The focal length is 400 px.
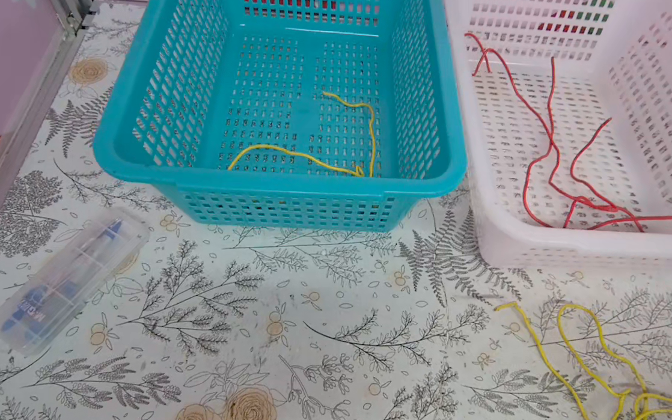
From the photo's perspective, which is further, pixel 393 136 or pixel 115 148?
pixel 393 136

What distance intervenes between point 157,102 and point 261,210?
0.121 metres

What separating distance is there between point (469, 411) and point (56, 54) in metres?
0.604

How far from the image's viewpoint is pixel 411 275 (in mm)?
360

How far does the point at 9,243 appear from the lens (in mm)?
369

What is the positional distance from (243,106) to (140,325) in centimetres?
24.3

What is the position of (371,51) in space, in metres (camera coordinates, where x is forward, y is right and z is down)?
(0.531, 0.047, -0.182)

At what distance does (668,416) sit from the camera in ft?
0.966

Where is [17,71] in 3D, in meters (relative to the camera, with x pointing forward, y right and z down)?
(0.514, -0.367, -0.147)

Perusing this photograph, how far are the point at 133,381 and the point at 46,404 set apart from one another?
0.059m

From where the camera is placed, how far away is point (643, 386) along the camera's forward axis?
30.6cm

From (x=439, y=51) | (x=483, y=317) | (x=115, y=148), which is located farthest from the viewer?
(x=439, y=51)

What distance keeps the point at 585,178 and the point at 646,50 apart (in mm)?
162

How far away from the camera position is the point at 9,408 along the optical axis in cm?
29.3

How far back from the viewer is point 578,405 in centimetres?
29.8

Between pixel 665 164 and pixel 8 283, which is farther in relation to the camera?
pixel 665 164

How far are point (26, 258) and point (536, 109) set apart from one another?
0.535 metres

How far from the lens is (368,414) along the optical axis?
293 millimetres

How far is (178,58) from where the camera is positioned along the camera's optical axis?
401 mm

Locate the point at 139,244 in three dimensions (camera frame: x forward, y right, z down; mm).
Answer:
(369, -173, 31)

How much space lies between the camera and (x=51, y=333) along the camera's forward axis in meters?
0.317

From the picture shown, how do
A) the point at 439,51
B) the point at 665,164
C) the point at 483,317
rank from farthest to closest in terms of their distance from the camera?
the point at 665,164, the point at 439,51, the point at 483,317

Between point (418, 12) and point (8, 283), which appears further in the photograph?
point (418, 12)
